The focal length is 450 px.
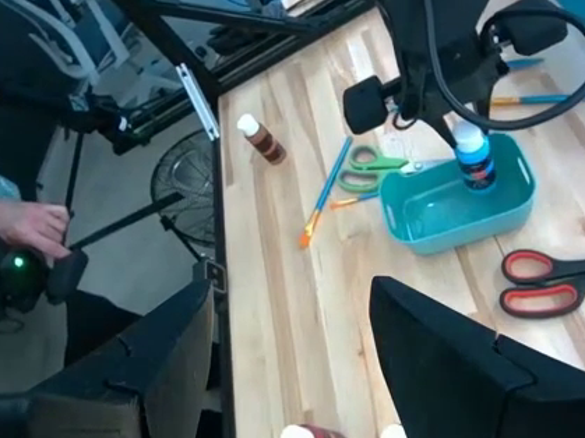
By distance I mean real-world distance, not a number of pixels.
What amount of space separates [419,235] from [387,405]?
0.663 ft

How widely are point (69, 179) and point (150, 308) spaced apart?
137.3 centimetres

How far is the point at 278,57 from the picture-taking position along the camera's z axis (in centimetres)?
86.8

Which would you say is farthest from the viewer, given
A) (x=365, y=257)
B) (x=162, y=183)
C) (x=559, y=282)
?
(x=162, y=183)

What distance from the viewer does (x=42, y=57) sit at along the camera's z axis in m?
2.29

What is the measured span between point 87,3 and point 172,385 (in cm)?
260.3

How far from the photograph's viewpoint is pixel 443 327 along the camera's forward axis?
80mm

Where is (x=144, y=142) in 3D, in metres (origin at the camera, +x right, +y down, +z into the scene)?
(-0.338, -0.173, 1.009)

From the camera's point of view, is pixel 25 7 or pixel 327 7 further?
pixel 25 7

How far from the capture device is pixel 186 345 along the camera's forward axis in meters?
0.08

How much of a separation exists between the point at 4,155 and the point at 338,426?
303.5 centimetres

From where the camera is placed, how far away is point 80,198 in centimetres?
267.4

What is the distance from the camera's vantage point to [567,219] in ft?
1.63

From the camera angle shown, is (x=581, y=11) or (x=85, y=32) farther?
(x=85, y=32)

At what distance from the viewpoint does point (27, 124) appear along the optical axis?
295.8 cm

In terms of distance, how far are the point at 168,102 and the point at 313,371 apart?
26.61 inches

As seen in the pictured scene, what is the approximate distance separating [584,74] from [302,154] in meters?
0.38

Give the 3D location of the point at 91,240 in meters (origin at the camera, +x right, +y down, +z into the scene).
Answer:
(-1.095, 0.117, 2.378)

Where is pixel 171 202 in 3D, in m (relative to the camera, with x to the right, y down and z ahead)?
(-0.464, -0.061, 1.695)

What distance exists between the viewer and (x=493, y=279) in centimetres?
50.4

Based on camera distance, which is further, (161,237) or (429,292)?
(161,237)

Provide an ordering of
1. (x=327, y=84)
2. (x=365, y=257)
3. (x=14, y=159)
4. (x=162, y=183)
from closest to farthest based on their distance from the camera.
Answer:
1. (x=365, y=257)
2. (x=327, y=84)
3. (x=162, y=183)
4. (x=14, y=159)

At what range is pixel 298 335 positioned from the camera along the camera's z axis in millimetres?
585
